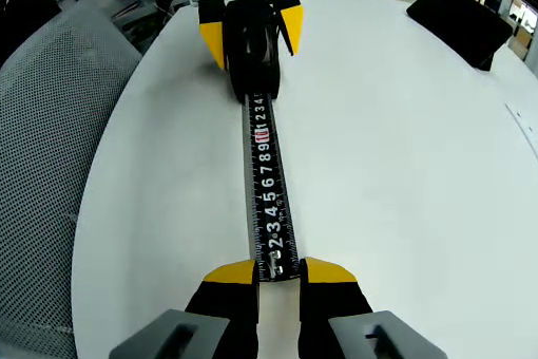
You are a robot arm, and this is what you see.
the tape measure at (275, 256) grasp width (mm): 26
